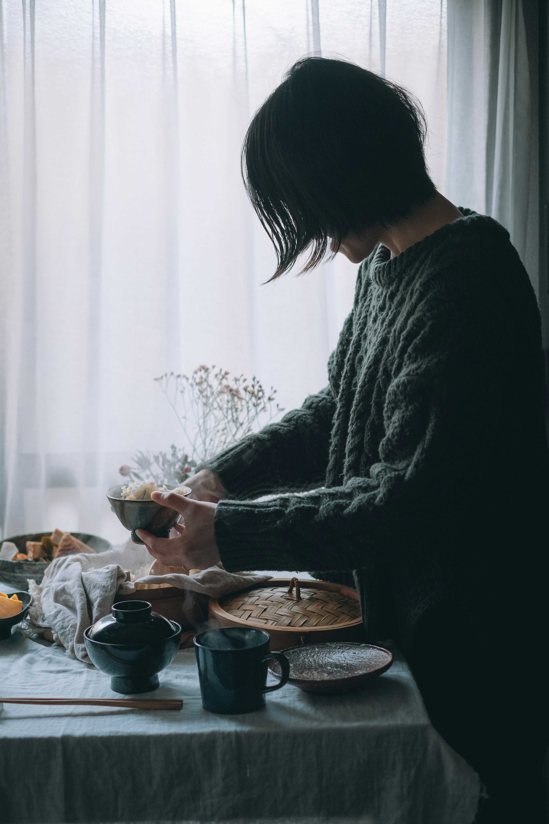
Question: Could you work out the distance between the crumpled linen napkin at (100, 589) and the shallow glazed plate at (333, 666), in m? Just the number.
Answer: 0.33

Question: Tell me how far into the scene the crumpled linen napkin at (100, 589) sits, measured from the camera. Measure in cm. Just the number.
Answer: 114

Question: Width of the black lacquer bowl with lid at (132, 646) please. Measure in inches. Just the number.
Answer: 4

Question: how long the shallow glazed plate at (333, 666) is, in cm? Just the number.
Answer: 14

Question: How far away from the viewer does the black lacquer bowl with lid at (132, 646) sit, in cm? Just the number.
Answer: 96

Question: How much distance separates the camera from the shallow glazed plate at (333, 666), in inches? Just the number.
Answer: 39

